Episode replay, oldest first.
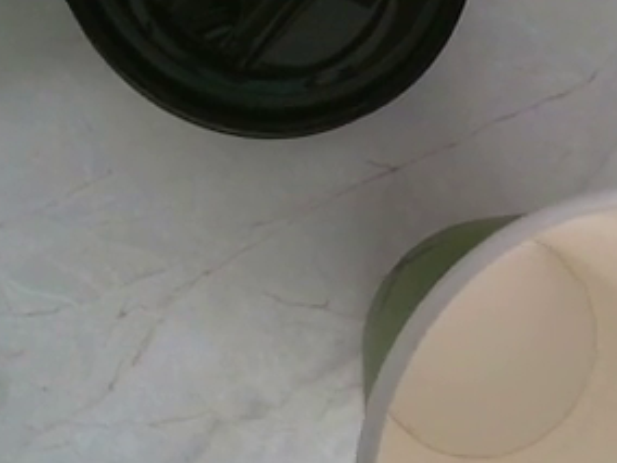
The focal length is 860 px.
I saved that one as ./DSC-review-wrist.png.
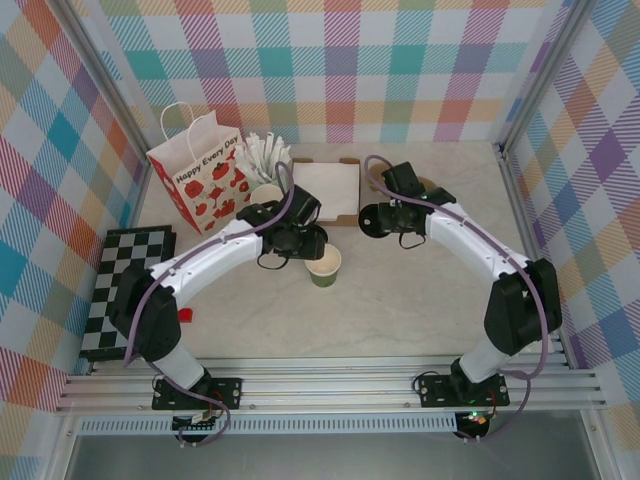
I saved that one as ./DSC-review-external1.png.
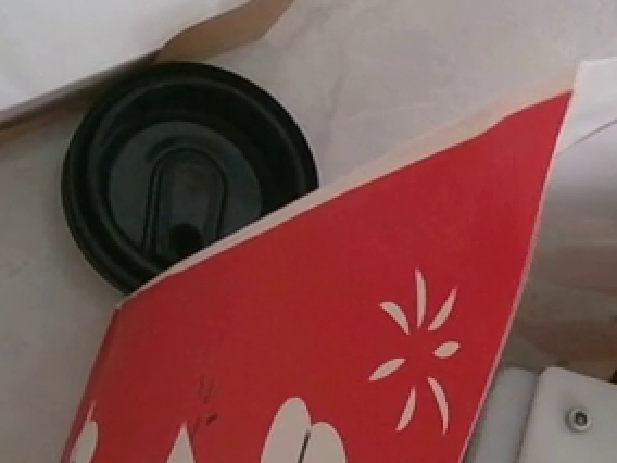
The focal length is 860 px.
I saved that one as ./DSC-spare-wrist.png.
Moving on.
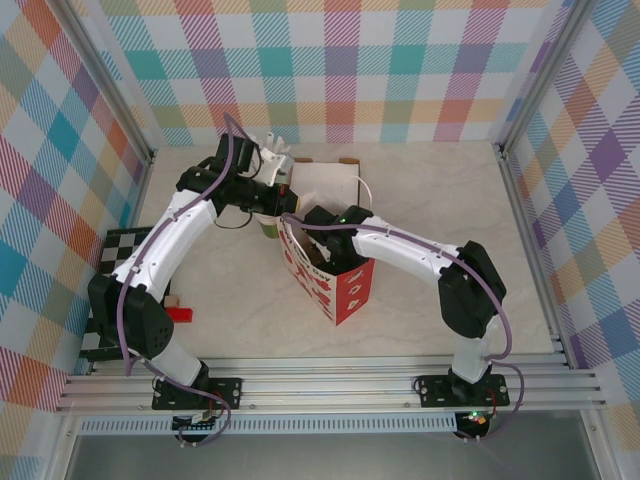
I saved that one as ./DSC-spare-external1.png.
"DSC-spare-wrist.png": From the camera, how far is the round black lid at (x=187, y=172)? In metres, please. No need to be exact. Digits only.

0.33

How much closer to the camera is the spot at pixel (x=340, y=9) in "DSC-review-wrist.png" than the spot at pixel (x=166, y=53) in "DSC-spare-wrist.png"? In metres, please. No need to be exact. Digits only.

0.12

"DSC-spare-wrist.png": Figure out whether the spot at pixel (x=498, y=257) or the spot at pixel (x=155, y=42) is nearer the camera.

spot at pixel (x=498, y=257)

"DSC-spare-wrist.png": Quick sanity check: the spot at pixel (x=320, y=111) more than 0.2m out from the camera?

Yes

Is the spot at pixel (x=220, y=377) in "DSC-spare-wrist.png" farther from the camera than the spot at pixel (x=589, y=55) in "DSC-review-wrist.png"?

No

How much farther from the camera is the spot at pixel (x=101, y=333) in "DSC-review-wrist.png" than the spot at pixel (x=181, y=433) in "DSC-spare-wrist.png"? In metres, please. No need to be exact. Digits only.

0.03

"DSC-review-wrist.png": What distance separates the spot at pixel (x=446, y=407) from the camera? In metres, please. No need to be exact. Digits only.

0.23

